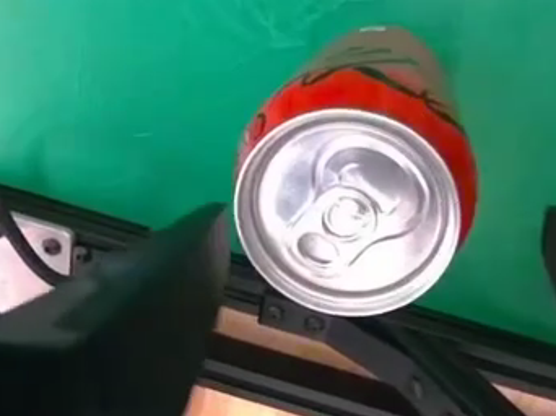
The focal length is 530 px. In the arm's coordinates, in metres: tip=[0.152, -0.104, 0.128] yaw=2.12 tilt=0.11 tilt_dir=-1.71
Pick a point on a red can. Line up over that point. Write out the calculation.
Red can: at (355, 169)
Where the gripper would land: (388, 218)
Error right in the image ≈ -0.007 m
Error up in the image ≈ 0.011 m
Image right, in the arm's axes = (cos(yaw), sin(yaw)) = (cos(2.12), sin(2.12)) = (-0.522, 0.853)
Image up, in the arm's axes = (-sin(yaw), cos(yaw)) = (-0.853, -0.522)
Move = error right × image right + error up × image up = -0.007 × (-0.522, 0.853) + 0.011 × (-0.853, -0.522) = (-0.006, -0.012) m
Target = tip + move = (0.152, -0.104) + (-0.006, -0.012) = (0.146, -0.116) m
Length of the move = √((-0.006)² + (-0.012)²) = 0.013 m
Already lined up (within 0.02 m)? 0.013 < 0.02, so yes
